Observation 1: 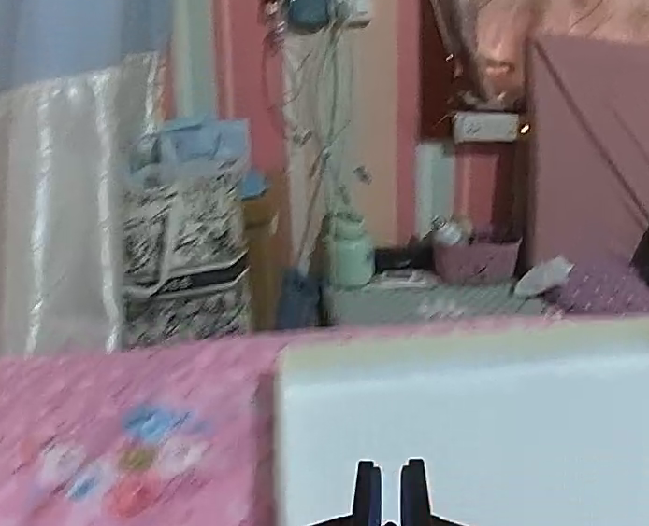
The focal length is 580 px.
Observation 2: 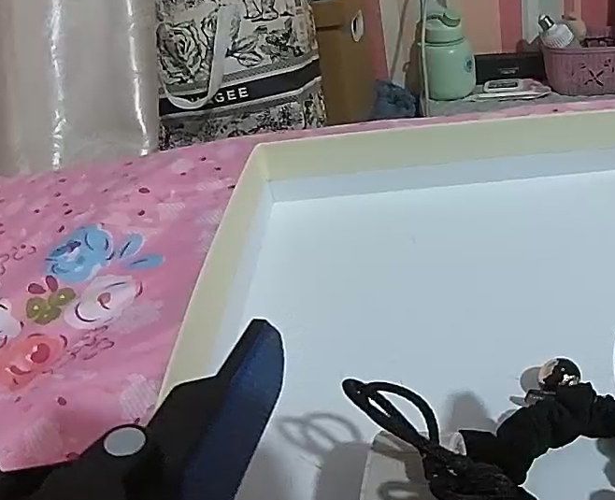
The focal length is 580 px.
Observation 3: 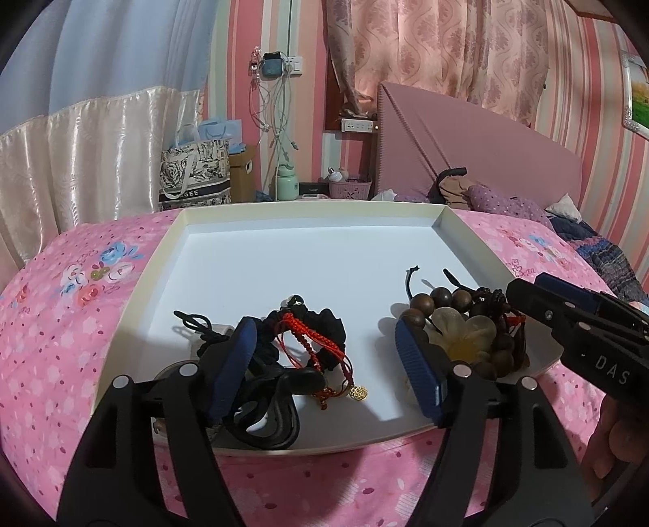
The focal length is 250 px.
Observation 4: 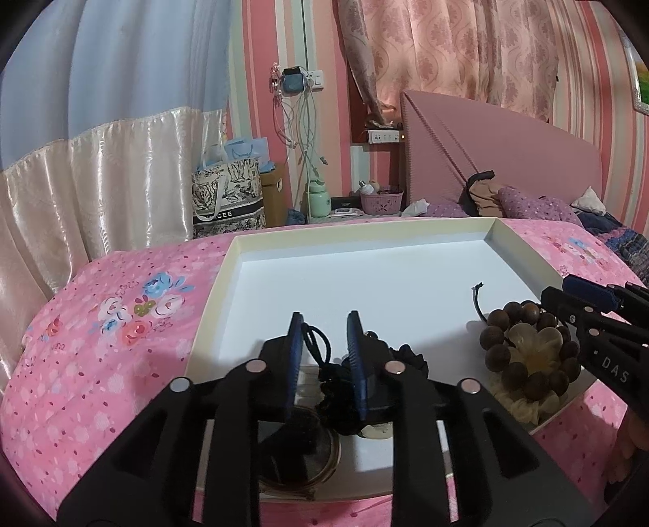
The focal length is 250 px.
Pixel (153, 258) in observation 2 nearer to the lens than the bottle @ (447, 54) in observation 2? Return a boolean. True
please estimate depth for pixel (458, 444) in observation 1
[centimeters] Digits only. 35.3
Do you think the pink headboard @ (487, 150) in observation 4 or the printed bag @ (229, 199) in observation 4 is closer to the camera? printed bag
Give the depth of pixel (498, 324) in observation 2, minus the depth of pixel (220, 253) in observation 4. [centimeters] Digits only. -9.4
